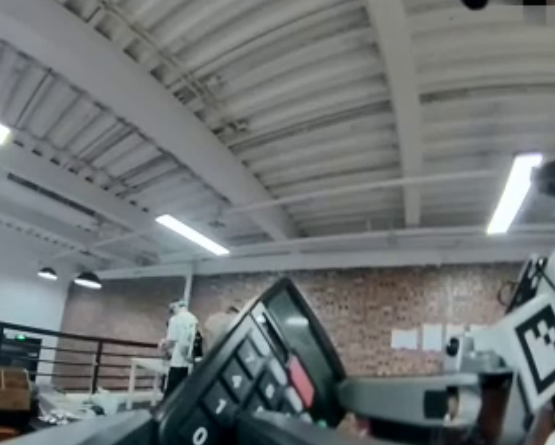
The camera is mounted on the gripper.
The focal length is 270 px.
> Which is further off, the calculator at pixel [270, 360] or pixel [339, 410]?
pixel [339, 410]
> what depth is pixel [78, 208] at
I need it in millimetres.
3143mm
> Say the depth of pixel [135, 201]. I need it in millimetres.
3530mm
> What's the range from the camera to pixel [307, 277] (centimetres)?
398.3cm
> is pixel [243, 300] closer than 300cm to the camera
no
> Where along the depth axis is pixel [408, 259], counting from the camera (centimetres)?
354.5cm
